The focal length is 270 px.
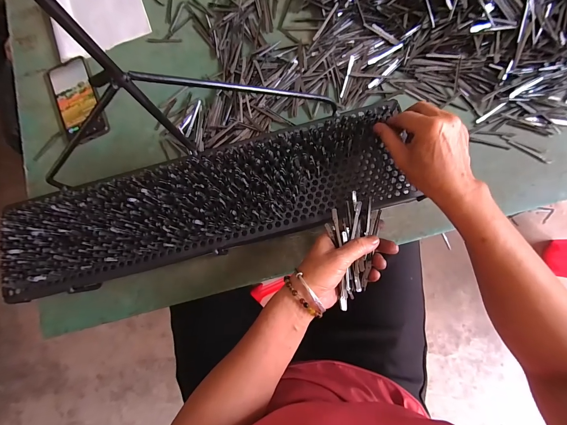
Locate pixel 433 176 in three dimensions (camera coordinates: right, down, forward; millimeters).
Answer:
(160, -38, 287)

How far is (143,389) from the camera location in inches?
39.70

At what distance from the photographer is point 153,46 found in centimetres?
50.2

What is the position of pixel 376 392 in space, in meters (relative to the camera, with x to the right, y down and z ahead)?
(0.122, 0.236, 0.353)

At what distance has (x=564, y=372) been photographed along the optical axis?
0.257 metres

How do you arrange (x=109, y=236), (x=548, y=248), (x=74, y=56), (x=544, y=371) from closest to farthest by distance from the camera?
1. (x=544, y=371)
2. (x=109, y=236)
3. (x=74, y=56)
4. (x=548, y=248)

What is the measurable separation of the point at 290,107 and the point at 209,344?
0.436 m

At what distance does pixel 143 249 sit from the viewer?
14.25 inches

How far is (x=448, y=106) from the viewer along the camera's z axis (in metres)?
0.435

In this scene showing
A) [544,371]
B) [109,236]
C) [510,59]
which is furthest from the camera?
[510,59]

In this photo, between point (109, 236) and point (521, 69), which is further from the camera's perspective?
point (521, 69)

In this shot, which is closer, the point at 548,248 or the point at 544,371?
the point at 544,371

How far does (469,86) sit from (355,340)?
44.9 cm

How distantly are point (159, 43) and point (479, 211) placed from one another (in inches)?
22.84

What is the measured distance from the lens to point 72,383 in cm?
104.1

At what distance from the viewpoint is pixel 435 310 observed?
95.7cm

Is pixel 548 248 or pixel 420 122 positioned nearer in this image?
pixel 420 122

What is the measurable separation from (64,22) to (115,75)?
4.9 centimetres

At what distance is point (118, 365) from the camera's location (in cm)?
104.4

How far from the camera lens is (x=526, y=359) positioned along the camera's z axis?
0.938 ft

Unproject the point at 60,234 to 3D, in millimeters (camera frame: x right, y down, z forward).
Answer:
(-306, 30, 368)

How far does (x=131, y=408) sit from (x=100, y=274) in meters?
0.983

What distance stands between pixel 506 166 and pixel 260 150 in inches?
14.92
